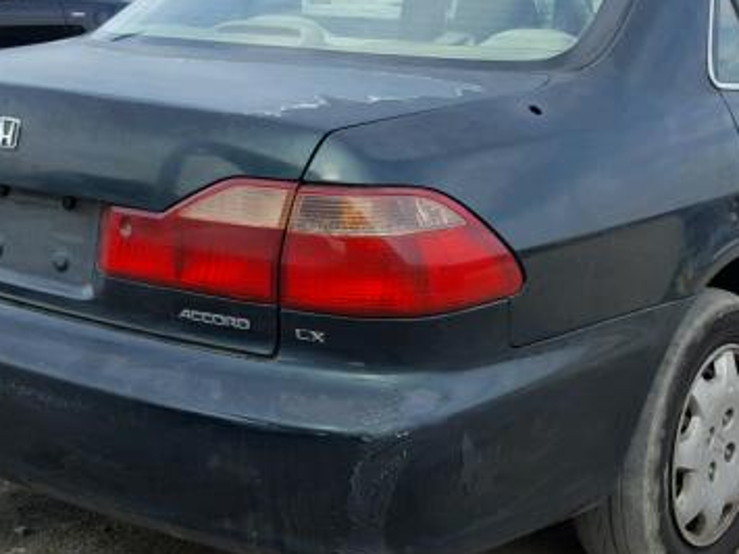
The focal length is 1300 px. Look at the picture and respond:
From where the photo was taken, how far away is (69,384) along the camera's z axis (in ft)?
7.81

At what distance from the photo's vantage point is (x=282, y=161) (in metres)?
2.19

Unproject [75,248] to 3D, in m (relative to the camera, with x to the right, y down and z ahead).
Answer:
(-0.55, -0.05, 2.46)

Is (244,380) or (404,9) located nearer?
(244,380)

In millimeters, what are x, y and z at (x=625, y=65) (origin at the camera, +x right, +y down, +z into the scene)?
(522, -431, 2621)

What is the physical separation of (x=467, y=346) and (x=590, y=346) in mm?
317

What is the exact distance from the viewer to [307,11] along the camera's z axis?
3.08m

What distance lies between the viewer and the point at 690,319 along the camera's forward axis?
268 cm

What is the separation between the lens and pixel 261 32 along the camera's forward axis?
305cm

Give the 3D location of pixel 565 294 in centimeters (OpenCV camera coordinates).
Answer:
(35, 3, 234)

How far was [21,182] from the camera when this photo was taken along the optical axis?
2491 millimetres

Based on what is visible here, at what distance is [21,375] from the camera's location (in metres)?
2.46

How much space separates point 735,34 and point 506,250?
1078 mm

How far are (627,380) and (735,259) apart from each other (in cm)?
50

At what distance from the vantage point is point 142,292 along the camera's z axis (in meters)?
2.34

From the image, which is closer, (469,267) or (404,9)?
(469,267)

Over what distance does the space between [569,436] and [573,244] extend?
36 cm

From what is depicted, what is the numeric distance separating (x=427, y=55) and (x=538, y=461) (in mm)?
920

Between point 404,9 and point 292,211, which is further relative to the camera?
point 404,9

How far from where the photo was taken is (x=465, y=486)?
7.31ft

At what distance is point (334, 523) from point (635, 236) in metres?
0.81
